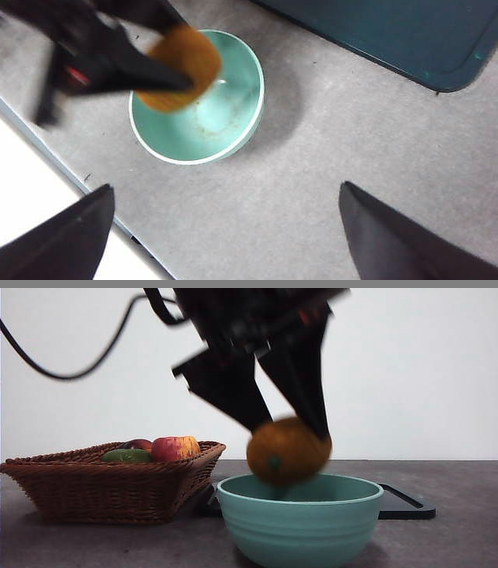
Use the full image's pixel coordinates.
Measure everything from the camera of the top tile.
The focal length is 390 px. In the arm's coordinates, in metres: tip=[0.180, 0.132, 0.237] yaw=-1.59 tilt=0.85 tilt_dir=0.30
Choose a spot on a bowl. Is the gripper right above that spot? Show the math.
Bowl: at (228, 130)
Going straight down, the gripper lands at: (316, 246)
Error right in the picture ~ -0.070 m
Error up in the picture ~ 0.101 m
Picture right, in the arm's axes = (cos(yaw), sin(yaw)) = (cos(-1.59), sin(-1.59)) = (-0.019, -1.000)
Picture up, in the arm's axes = (-sin(yaw), cos(yaw)) = (1.000, -0.019)
Move = error right * picture right + error up * picture up = -0.070 * (-0.019, -1.000) + 0.101 * (1.000, -0.019) = (0.102, 0.068) m
Goal = tip + move = (0.180, 0.132) + (0.102, 0.068) = (0.282, 0.200) m
Distance to move = sqrt(0.102**2 + 0.068**2) = 0.123 m
Lined up (within 0.02 m)? 0.123 >= 0.02, so no
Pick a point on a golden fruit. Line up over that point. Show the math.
Golden fruit: at (178, 68)
Going straight down, the gripper lands at: (316, 246)
Error right in the picture ~ -0.067 m
Error up in the picture ~ 0.104 m
Picture right, in the arm's axes = (cos(yaw), sin(yaw)) = (cos(-1.59), sin(-1.59)) = (-0.019, -1.000)
Picture up, in the arm's axes = (-sin(yaw), cos(yaw)) = (1.000, -0.019)
Move = error right * picture right + error up * picture up = -0.067 * (-0.019, -1.000) + 0.104 * (1.000, -0.019) = (0.105, 0.065) m
Goal = tip + move = (0.180, 0.132) + (0.105, 0.065) = (0.285, 0.197) m
Distance to move = sqrt(0.105**2 + 0.065**2) = 0.123 m
Lined up to begin with (within 0.02 m)? 0.123 >= 0.02, so no
